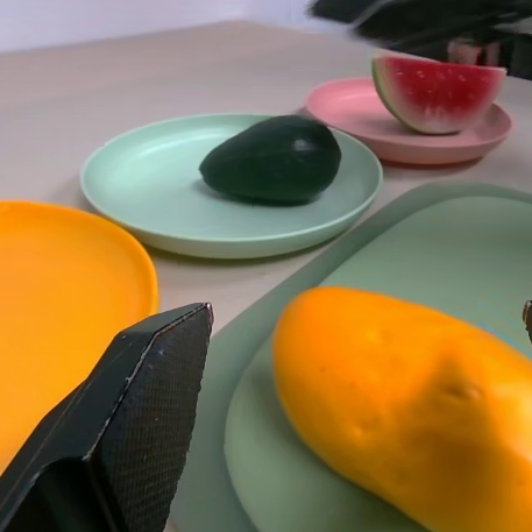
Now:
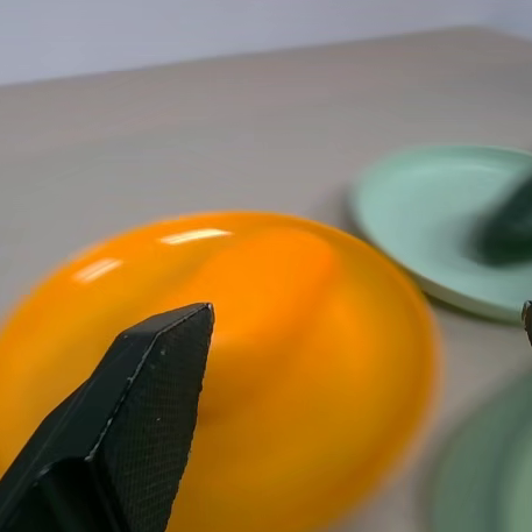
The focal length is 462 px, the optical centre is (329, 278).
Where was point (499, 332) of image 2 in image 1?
[233, 274]
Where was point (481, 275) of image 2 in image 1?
[218, 227]
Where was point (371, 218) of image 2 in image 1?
[103, 193]
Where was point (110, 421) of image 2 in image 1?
on the gripper
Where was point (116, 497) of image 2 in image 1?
on the gripper
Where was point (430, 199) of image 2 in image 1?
[173, 169]
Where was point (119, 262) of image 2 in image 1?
out of view
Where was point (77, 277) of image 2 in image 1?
out of view
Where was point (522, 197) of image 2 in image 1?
[240, 144]
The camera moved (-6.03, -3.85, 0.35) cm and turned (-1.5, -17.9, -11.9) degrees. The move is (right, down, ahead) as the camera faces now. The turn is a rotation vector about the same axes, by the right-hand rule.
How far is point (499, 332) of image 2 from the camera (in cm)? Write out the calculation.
Match in image 1: (233, 274)
Lens distortion: small
With the camera's turn undone = (233, 274) rotated by (1.5, 17.9, 11.9) degrees = (382, 258)
Parallax in x = 382 − 499 = -117 px
Pixels from centre = 382 − 329 = 53 px
Depth = (focal length × move right − pixels from centre × move ahead) ÷ parallax = (462 × (-6.03) − 53 × 0.35) ÷ (-117) = (-2785.86 − 18.55) ÷ (-117) = -2804.41 ÷ (-117) = 24.0 cm
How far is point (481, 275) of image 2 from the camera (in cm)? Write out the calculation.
Match in image 1: (218, 227)
Lens distortion: small
With the camera's turn undone = (218, 227) rotated by (1.5, 17.9, 11.9) degrees = (377, 209)
Parallax in x = 377 − 481 = -104 px
Pixels from centre = 377 − 329 = 48 px
Depth = (focal length × move right − pixels from centre × move ahead) ÷ parallax = (462 × (-6.03) − 48 × 0.35) ÷ (-104) = (-2785.86 − 16.8) ÷ (-104) = -2802.66 ÷ (-104) = 26.9 cm
